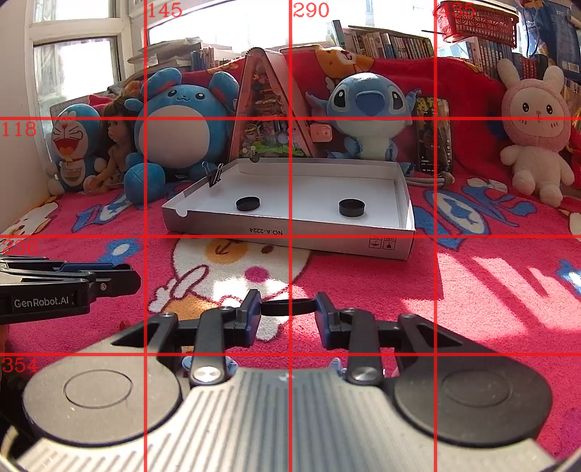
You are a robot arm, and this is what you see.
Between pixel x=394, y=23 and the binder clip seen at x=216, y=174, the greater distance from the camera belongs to pixel x=394, y=23.
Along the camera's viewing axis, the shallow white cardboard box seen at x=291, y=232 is 27.9 cm out.
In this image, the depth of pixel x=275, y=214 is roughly 36.0 cm.
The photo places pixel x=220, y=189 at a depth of 44.4 cm.
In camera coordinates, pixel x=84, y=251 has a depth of 31.2 cm.
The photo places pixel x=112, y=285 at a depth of 14.4 cm.
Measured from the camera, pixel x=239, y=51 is 69.3 cm away.
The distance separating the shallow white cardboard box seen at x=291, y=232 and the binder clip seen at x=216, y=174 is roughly 22.0 cm.
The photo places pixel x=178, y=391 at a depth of 4.8 cm.
